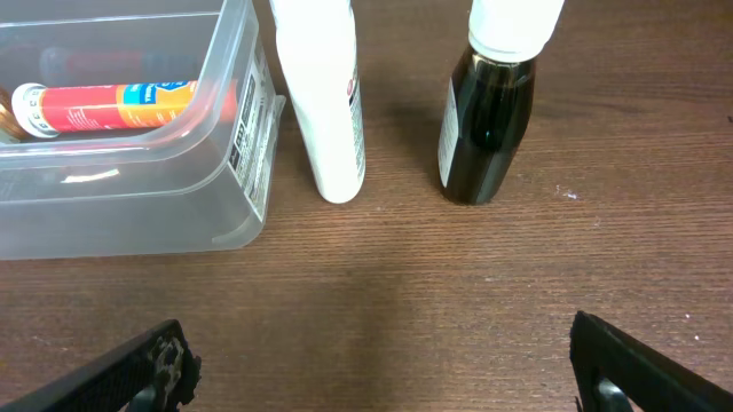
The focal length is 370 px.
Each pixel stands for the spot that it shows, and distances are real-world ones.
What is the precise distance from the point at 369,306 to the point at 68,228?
0.150 m

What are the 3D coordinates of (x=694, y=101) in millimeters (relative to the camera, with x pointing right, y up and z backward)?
(216, 67, -239)

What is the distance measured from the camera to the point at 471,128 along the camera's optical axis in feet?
0.531

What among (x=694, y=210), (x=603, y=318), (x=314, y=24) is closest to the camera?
(x=314, y=24)

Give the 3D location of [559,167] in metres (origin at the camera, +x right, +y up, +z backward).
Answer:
(0.117, 0.022, -0.220)

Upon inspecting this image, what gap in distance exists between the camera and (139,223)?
17.2cm

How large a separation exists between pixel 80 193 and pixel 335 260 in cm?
11.6

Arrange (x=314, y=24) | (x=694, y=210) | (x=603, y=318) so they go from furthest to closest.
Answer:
(x=694, y=210), (x=603, y=318), (x=314, y=24)

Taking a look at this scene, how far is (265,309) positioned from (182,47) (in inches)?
6.63

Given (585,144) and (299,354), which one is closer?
(299,354)

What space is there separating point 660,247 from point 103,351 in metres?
0.288

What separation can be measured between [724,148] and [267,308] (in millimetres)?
279

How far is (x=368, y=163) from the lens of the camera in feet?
0.758

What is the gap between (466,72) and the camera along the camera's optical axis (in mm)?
151

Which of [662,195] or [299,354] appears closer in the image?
[299,354]

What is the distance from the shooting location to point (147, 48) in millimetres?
230

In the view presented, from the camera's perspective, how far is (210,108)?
0.127 metres

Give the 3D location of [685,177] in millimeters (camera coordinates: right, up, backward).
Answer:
(185, 15, -211)

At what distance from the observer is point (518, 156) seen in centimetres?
22.6

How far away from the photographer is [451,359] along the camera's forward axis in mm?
171

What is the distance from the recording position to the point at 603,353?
0.245 ft

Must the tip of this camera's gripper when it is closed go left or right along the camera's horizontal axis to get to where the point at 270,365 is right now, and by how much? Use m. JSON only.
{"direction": "left", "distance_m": 0.043}

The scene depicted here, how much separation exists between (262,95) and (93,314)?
0.146 meters

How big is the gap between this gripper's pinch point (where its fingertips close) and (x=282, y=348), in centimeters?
9.8

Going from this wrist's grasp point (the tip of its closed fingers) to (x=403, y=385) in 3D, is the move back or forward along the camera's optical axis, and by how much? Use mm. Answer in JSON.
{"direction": "forward", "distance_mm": 72}

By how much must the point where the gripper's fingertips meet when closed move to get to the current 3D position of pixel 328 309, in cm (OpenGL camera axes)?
(-1.7, -1.8, -9.2)

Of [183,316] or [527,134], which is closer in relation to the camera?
[183,316]
